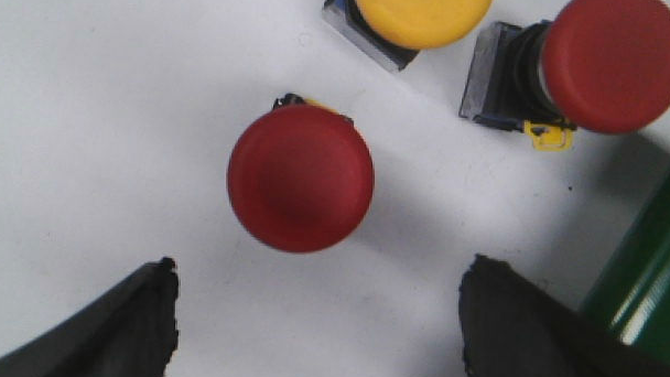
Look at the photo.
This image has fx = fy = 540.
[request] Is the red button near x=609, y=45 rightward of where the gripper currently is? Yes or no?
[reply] Yes
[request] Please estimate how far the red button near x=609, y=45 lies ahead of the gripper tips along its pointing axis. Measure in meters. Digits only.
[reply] 0.047
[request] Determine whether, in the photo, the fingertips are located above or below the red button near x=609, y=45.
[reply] Below
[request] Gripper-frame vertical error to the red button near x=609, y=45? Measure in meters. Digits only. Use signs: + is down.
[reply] -0.053
